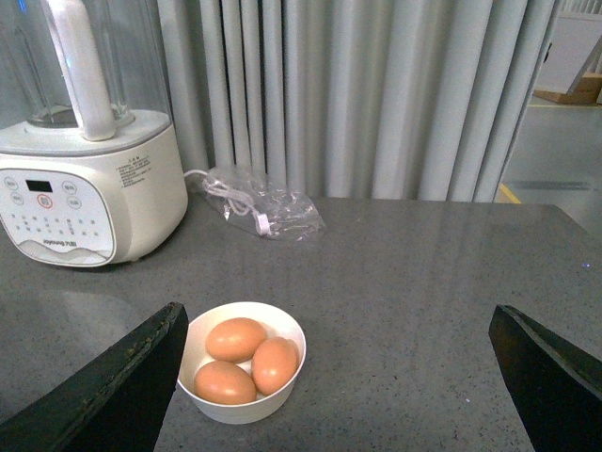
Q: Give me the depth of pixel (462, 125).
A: 661 mm
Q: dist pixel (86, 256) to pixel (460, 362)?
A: 464 mm
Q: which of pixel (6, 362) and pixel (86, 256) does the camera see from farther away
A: pixel (86, 256)
